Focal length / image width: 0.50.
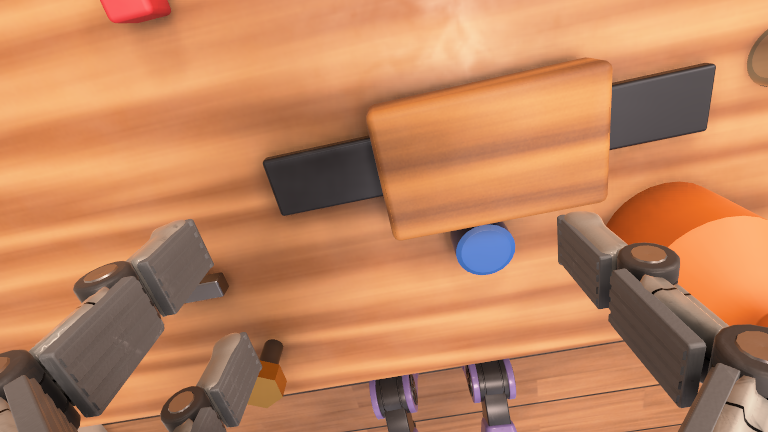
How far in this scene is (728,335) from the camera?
0.083m

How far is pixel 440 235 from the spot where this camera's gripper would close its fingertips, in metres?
0.203

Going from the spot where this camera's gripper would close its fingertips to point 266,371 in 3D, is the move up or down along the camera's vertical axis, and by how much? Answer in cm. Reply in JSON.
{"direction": "down", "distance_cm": 12.0}

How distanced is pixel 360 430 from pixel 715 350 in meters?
1.753

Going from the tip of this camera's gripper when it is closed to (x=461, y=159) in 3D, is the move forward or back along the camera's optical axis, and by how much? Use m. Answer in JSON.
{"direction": "forward", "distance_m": 0.116}

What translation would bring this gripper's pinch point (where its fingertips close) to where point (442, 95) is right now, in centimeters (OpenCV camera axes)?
(3.6, -9.9, 10.4)

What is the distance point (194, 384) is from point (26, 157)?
270 mm

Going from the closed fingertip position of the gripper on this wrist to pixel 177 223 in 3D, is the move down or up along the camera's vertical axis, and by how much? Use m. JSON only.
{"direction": "up", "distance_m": 0.018}

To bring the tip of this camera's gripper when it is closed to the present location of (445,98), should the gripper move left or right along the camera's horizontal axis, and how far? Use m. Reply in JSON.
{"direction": "right", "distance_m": 0.038}

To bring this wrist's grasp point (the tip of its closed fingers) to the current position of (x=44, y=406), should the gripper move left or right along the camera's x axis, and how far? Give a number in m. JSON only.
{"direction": "left", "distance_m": 0.064}

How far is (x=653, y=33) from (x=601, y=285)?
253mm

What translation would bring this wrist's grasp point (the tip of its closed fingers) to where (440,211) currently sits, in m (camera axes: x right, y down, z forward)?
(0.039, -0.024, 0.134)

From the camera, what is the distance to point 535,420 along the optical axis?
1590 mm

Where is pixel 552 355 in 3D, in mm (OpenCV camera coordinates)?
(614, 509, 1434)

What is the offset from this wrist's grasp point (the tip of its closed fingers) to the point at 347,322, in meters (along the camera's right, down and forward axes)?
(-0.038, 0.086, 0.240)

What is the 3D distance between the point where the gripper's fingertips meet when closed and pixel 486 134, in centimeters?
14.8

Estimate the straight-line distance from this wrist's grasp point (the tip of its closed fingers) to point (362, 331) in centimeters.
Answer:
26.5

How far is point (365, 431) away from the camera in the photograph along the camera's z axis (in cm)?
161.1

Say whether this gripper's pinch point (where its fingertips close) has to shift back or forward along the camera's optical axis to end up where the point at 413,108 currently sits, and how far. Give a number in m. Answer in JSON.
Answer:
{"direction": "forward", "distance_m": 0.102}

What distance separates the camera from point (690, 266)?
27.3 cm
